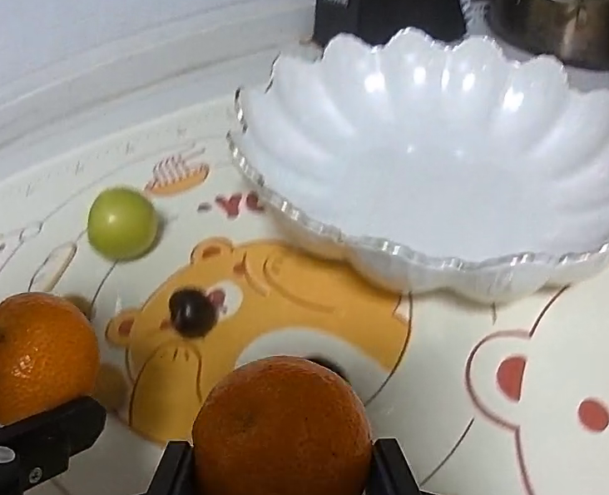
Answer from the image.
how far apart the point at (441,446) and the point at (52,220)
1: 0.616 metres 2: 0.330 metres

2

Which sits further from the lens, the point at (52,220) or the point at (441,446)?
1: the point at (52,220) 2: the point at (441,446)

1

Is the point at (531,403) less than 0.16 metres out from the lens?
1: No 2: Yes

1

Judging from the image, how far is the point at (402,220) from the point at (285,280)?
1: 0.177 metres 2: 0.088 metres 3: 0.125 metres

2

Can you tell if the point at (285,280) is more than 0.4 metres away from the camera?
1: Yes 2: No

2

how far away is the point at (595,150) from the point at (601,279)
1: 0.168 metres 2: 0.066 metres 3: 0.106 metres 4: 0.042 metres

3

